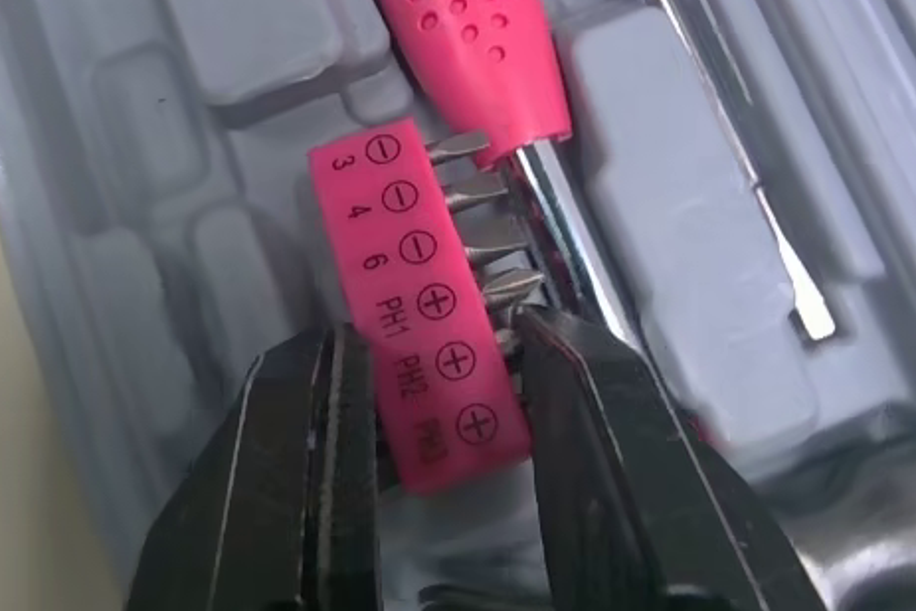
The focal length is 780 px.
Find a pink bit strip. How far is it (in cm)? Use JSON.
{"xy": [392, 234], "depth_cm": 9.8}
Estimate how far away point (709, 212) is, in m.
0.11
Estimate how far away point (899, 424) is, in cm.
10.6
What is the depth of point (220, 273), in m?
0.11
